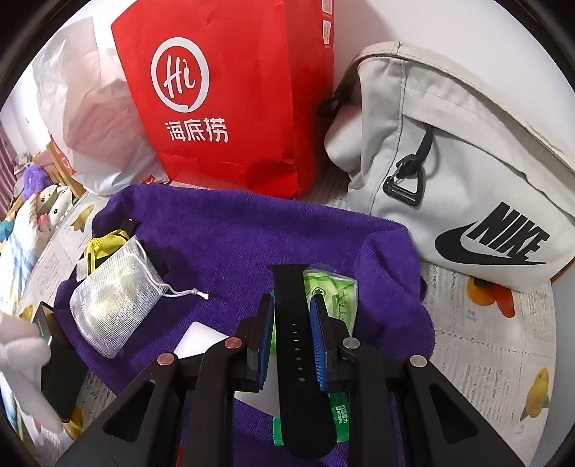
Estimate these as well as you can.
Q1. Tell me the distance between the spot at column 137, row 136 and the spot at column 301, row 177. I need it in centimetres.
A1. ~26.0 centimetres

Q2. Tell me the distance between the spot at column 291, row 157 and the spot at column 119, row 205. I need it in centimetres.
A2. ~23.2 centimetres

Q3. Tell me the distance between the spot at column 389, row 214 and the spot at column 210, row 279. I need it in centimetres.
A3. ~16.7 centimetres

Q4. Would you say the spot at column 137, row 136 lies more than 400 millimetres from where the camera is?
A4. no

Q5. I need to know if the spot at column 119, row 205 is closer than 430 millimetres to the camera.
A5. yes

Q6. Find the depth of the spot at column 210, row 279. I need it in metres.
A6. I'd estimate 0.190 metres.

